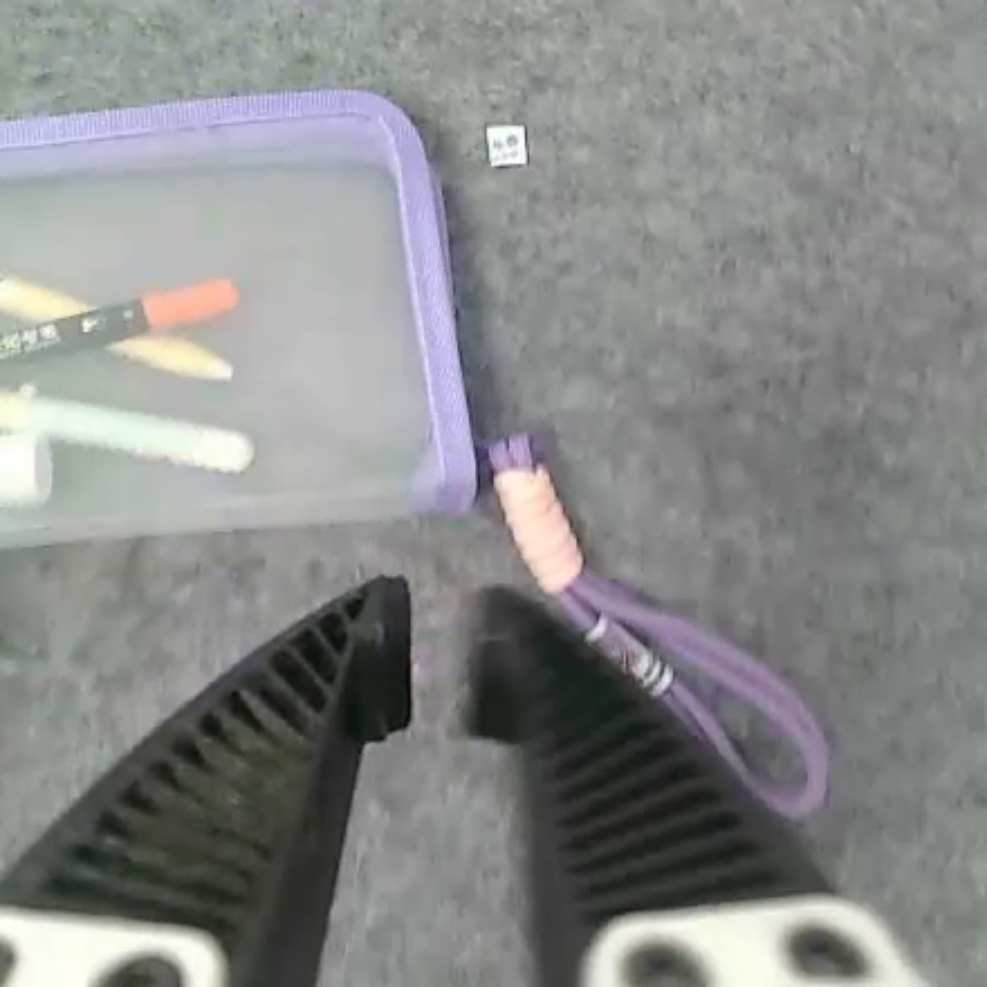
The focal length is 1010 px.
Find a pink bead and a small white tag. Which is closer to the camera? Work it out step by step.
Pink bead: at (539, 528), depth: about 29.4 cm
Small white tag: at (505, 146), depth: about 33.0 cm
Comparison: 29.4 < 33.0
Closer: pink bead
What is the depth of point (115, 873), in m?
0.085
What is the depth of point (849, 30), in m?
0.356
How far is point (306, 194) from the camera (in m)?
0.318
